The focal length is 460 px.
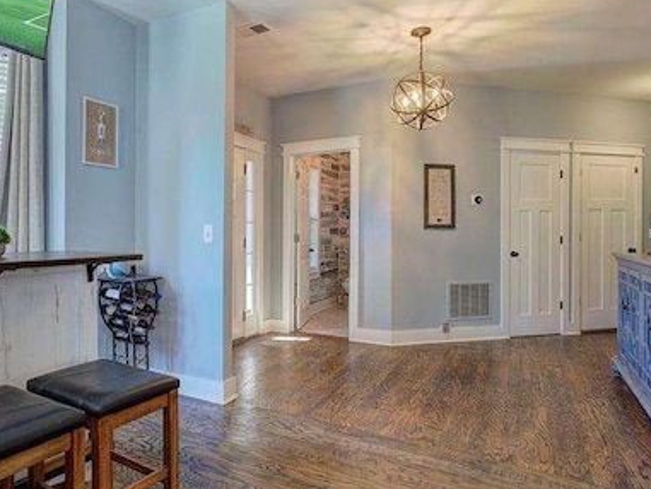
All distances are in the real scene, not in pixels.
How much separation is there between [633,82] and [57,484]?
6.13 m

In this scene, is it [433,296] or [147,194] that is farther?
[433,296]

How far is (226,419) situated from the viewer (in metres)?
2.79

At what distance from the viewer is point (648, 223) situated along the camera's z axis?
20.1 feet

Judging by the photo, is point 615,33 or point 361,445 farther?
point 615,33

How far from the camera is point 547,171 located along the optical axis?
5.59 metres

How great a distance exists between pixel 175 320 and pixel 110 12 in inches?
88.8

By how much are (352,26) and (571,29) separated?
1.66 meters

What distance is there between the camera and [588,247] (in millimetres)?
5809

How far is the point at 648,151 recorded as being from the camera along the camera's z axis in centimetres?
615

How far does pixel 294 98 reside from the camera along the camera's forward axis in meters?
5.24

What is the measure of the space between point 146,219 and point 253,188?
189 centimetres

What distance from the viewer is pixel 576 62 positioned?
4.65m

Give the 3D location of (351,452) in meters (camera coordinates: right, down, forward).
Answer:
(0.11, 1.09, 2.51)

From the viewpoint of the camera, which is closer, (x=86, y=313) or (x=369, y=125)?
(x=86, y=313)

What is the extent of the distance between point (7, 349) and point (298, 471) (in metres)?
1.45

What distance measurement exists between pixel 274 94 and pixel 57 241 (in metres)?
3.22

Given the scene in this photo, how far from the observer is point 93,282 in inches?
77.6

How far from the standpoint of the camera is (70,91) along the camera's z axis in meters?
2.69

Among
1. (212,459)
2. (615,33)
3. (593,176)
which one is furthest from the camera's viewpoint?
(593,176)

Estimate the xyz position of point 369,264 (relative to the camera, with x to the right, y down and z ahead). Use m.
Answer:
(0.41, 0.20, 5.01)

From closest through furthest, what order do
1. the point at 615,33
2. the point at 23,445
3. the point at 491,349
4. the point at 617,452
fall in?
1. the point at 23,445
2. the point at 617,452
3. the point at 615,33
4. the point at 491,349

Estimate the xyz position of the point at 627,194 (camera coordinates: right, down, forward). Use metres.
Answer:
(3.36, -0.59, 6.02)
